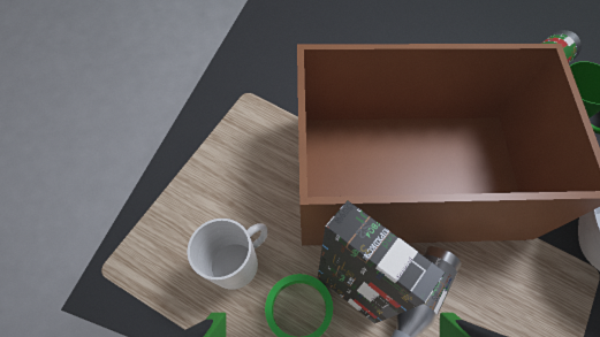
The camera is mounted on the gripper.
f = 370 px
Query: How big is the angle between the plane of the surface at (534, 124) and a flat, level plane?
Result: 90°.
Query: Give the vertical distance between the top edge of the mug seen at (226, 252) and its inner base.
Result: 9.8 centimeters.
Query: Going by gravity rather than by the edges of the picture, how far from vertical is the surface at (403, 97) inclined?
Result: 0°.
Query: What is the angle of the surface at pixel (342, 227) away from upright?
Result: 90°.
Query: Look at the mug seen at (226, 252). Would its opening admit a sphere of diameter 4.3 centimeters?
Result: Yes.
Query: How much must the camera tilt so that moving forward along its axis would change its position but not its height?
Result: 62°.
